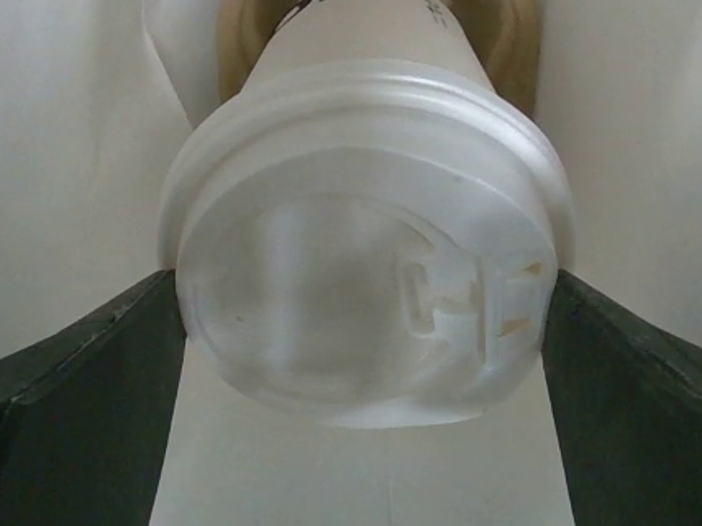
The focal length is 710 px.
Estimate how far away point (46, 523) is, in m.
0.084
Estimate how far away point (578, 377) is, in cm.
12.2
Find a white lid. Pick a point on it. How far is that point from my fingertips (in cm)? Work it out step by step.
Where the fingertips would meet: pixel (362, 287), depth: about 14.9 cm
White lid: pixel (366, 212), depth: about 12.8 cm
Forward = object depth - fingertip depth = 12.8 - 14.9 = -2.1 cm
Right of the fingertips: about 0.1 cm
Down from the fingertips: about -1.6 cm
Straight-line distance = sqrt(forward^2 + right^2 + down^2) = sqrt((-2.1)^2 + 0.1^2 + (-1.6)^2) = 2.6 cm
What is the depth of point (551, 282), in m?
0.138
